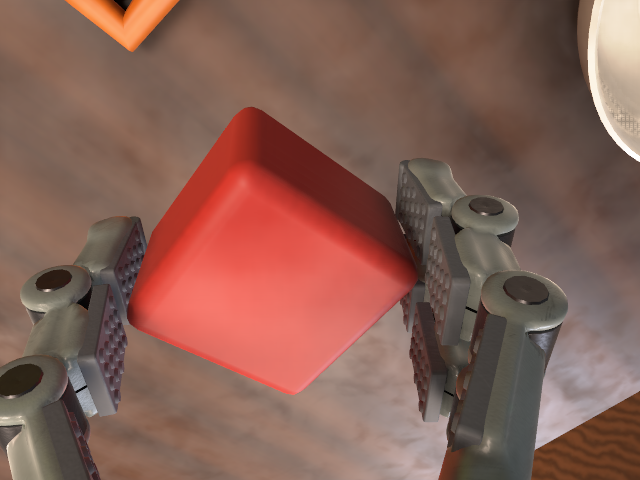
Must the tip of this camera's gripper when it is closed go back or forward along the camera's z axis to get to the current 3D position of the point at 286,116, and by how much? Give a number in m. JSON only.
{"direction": "forward", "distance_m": 0.102}

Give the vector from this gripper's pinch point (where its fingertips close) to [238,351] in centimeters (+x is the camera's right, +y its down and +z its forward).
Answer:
(-0.6, 2.6, -2.4)

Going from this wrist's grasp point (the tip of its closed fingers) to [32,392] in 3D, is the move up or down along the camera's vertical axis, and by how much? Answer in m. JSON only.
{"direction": "down", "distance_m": 0.026}

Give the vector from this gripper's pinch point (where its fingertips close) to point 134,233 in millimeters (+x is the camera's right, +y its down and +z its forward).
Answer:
(-37, -2, -9)

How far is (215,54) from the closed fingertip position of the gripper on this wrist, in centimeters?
12.4

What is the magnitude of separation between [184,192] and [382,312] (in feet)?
0.192

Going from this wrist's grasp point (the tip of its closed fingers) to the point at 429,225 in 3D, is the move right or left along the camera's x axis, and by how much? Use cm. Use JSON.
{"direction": "right", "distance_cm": 4.0}

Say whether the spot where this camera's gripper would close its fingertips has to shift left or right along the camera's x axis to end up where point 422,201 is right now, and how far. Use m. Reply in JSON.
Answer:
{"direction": "right", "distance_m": 0.039}

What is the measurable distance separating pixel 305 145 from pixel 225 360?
5.7 centimetres

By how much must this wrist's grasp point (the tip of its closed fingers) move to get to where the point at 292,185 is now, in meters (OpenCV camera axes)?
(0.008, -0.012, -0.043)

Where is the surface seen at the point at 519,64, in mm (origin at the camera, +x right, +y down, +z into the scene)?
(98, -86, 244)

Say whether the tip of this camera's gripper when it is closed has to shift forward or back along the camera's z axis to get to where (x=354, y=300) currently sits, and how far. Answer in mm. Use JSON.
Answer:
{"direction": "back", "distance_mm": 30}

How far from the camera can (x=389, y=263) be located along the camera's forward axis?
4.40 inches

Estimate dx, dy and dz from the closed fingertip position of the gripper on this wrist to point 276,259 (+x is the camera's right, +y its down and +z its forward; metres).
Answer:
(0.004, 0.003, -0.038)

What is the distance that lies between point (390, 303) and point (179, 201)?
0.194 feet

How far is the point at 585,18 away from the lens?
0.195 metres

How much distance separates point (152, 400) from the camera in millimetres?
354

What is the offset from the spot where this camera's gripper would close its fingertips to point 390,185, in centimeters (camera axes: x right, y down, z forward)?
(5.3, -3.1, 13.0)

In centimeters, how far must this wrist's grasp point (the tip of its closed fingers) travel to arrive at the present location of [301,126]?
12.1

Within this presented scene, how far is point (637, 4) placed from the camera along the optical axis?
8.91 inches
